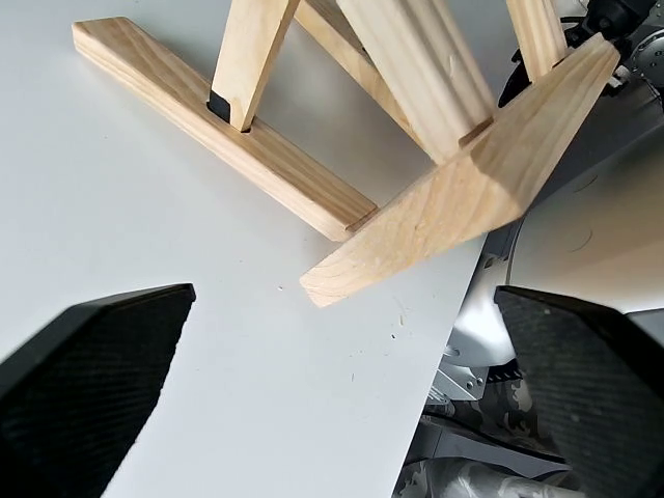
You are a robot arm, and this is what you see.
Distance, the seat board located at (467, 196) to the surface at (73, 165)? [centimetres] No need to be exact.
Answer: The actual distance between the seat board located at (467, 196) and the surface at (73, 165) is close to 21 centimeters.
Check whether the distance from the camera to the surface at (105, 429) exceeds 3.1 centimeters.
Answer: yes
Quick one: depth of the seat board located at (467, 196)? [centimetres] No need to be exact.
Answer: The distance from the camera to the seat board located at (467, 196) is 11 centimeters.
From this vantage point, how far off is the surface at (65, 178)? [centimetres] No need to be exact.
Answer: The distance from the camera to the surface at (65, 178) is 18 centimeters.
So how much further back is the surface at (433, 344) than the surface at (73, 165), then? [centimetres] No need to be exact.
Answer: Seen from the camera, the surface at (433, 344) lies further off than the surface at (73, 165) by about 8 centimeters.
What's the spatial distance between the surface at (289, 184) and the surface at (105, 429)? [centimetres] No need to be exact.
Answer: The estimated distance from the surface at (105, 429) to the surface at (289, 184) is 16 centimeters.
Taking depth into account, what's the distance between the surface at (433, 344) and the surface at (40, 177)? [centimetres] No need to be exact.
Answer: The 3D distance between the surface at (433, 344) and the surface at (40, 177) comes to 28 centimeters.
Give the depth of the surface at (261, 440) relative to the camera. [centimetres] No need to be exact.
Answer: The surface at (261, 440) sits 18 centimeters from the camera.
